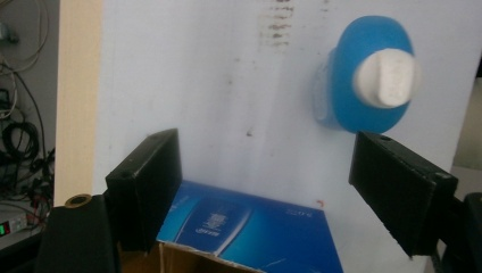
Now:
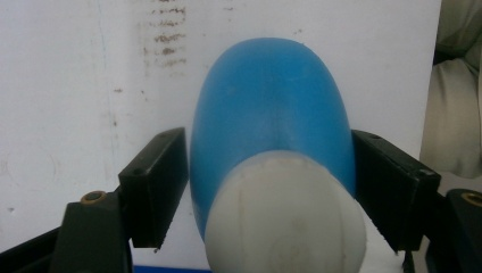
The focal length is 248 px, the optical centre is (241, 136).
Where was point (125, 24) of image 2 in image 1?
[250, 15]
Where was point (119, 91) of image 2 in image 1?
[237, 60]
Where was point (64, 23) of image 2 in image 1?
[209, 11]
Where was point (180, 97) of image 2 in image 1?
[279, 68]
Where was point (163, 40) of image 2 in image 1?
[274, 28]
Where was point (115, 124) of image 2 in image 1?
[230, 83]
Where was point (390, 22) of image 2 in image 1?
[447, 27]
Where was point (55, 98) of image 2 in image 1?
[193, 61]
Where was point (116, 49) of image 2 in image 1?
[241, 31]
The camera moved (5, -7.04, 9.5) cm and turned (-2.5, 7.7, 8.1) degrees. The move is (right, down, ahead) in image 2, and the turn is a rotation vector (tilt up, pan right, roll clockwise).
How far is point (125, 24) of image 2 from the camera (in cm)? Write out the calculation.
Same point in image 1: (250, 15)
Lens distortion: small
Corrected for the turn = (250, 15) rotated by (2.5, -7.7, -8.1) degrees = (198, 2)
Shift in x = 198 - 125 = 73 px
Pixels from centre = 198 - 241 = -43 px
Depth = (focal length * move right - pixels from centre * move ahead) / shift = (248 * 5 - (-43) * 9.5) / 73 = (1240 - (-408.5)) / 73 = 1648.5 / 73 = 22.6 cm
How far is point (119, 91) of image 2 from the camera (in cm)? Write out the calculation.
Same point in image 1: (237, 60)
Lens distortion: small
Corrected for the turn = (237, 60) rotated by (2.5, -7.7, -8.1) degrees = (191, 51)
Shift in x = 191 - 119 = 72 px
Pixels from centre = 191 - 241 = -50 px
Depth = (focal length * move right - pixels from centre * move ahead) / shift = (248 * 5 - (-50) * 9.5) / 72 = (1240 - (-475)) / 72 = 1715 / 72 = 23.8 cm
